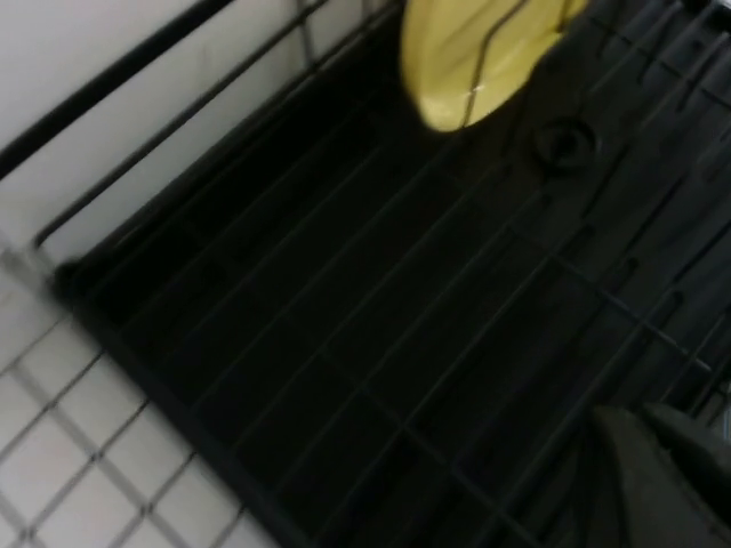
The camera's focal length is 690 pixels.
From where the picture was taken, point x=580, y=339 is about 38.2 centimeters away.
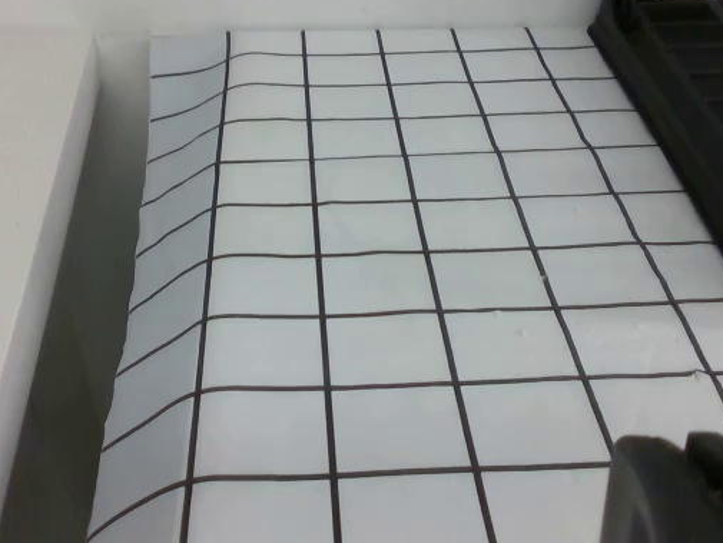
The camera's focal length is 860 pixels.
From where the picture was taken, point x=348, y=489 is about 30.9 centimeters away.
